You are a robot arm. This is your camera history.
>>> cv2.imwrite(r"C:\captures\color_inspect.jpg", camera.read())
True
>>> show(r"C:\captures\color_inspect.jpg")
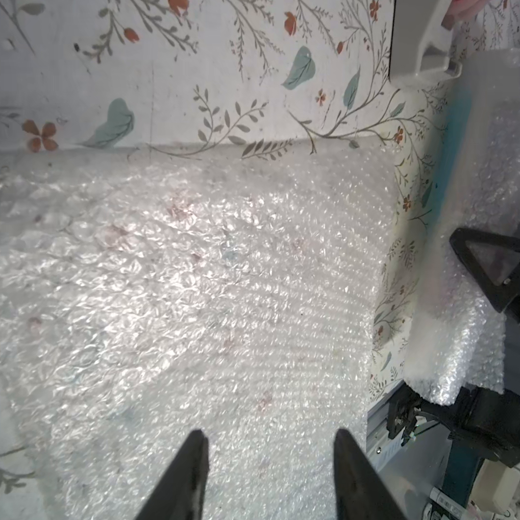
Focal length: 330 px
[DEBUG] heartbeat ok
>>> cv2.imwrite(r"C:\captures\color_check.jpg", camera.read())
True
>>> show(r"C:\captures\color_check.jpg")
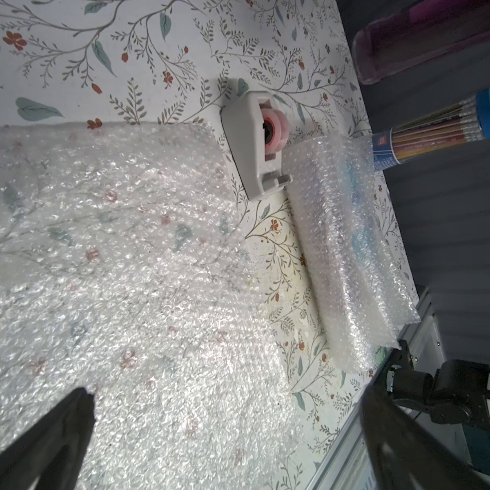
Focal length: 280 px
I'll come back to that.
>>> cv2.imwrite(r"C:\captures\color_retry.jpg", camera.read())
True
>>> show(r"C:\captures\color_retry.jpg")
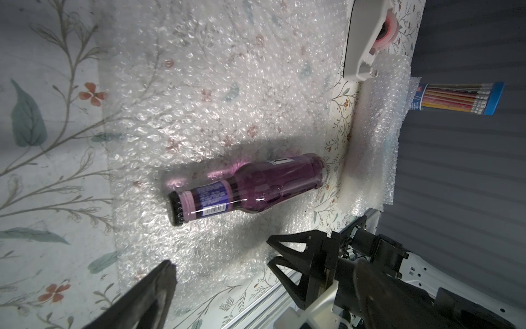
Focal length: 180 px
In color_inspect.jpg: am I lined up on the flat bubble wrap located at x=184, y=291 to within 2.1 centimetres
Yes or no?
no
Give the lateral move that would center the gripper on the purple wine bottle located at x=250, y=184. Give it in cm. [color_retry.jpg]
1.3 centimetres to the left
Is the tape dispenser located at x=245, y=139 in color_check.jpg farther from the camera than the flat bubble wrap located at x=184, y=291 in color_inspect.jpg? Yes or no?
yes
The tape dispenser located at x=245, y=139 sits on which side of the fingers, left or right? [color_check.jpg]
right
